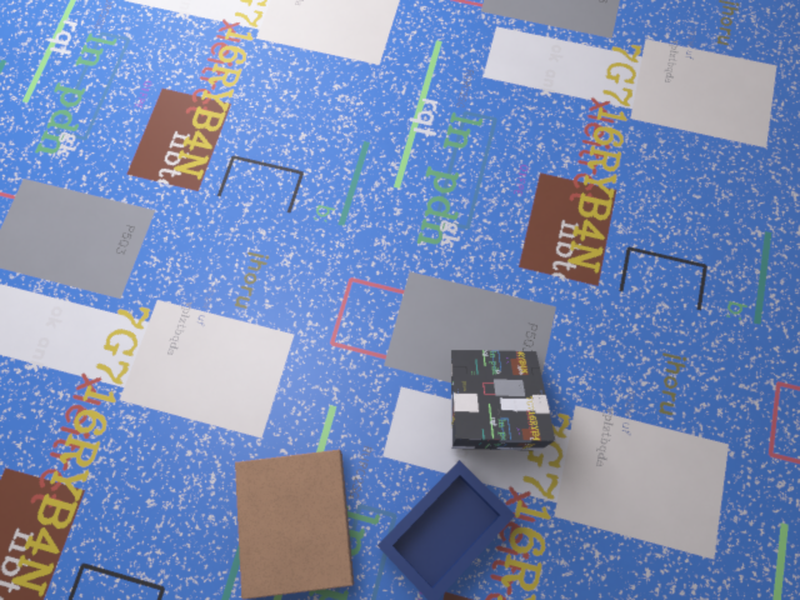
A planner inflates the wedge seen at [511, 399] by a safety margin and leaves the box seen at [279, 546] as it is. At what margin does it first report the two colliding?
Roughly 9.3 cm.
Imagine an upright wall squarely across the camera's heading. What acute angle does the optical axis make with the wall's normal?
Roughly 72°.
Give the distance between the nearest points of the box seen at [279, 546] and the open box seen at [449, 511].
Roughly 2.3 cm.
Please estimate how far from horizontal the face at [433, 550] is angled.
Roughly 0°.
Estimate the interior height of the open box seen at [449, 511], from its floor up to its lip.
Roughly 1.8 cm.
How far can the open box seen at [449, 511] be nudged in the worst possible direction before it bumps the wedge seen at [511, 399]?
Roughly 1.1 cm.
